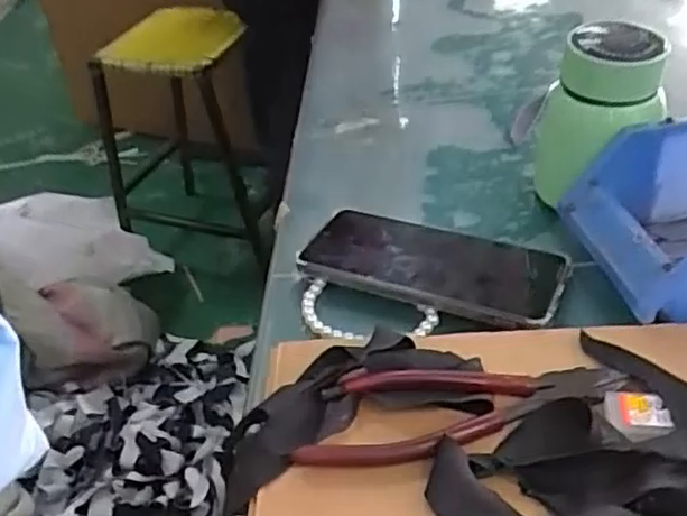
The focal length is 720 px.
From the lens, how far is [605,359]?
0.38 meters

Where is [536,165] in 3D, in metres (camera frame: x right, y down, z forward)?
(0.153, -0.073, 0.573)

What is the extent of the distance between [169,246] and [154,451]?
817 mm

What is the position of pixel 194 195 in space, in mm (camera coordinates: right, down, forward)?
(-448, -187, 2160)

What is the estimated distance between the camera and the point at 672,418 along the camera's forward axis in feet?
1.12

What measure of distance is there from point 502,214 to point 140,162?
7.135 feet

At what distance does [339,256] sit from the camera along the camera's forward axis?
1.571 ft

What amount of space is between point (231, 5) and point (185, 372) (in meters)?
0.83

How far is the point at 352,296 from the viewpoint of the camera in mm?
457

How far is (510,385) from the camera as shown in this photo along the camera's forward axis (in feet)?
1.21

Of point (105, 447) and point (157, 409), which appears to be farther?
point (157, 409)

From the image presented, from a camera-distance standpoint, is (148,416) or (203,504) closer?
(203,504)

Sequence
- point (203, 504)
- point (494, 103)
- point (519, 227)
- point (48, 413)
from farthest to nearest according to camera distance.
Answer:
point (48, 413)
point (203, 504)
point (494, 103)
point (519, 227)

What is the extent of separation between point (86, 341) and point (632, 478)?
1.13 metres

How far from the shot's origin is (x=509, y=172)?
23.30 inches

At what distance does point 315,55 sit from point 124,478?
706mm

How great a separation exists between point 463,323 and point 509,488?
11.6cm

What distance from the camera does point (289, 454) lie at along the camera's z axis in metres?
0.34

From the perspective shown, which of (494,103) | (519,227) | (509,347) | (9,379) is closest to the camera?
(9,379)

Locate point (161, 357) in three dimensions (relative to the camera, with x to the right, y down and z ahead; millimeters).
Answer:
(-390, 213, 1536)

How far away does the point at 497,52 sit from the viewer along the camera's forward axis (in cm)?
78.4

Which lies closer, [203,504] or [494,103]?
[494,103]

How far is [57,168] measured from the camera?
2346 millimetres
